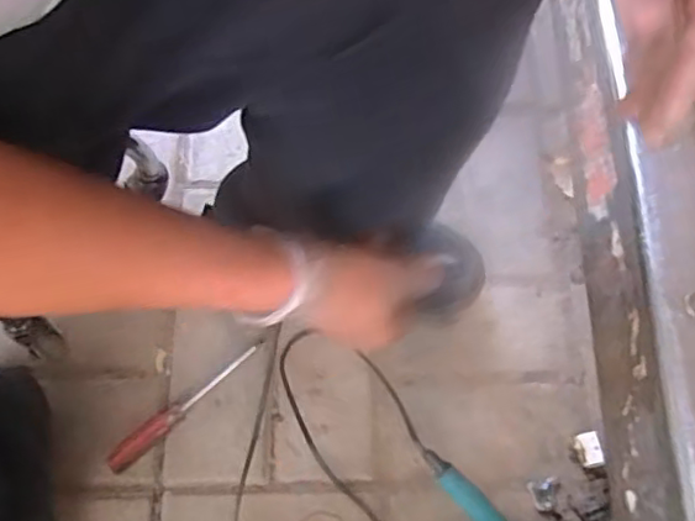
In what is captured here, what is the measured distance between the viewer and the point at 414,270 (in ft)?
1.638

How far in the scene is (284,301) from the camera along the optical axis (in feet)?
1.365

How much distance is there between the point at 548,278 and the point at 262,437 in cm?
33.5

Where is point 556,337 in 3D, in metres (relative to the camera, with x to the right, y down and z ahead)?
(0.212, 0.077, 0.733)

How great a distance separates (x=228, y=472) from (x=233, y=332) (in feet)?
0.418

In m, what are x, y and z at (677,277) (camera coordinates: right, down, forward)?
(0.192, 0.009, 0.419)

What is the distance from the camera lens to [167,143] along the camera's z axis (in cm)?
76.8

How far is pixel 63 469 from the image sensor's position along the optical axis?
0.673 metres

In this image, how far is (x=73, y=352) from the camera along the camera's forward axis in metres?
0.691

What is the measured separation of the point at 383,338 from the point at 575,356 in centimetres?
33.0

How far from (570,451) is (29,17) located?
580mm

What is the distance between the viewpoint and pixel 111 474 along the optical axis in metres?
0.669

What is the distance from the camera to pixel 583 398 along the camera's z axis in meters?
0.709

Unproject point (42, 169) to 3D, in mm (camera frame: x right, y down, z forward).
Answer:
(-155, -47, 361)

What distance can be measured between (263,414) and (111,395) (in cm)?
14.6

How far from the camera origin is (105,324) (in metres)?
0.697

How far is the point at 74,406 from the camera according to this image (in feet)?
2.252

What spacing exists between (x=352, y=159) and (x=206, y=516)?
0.389m
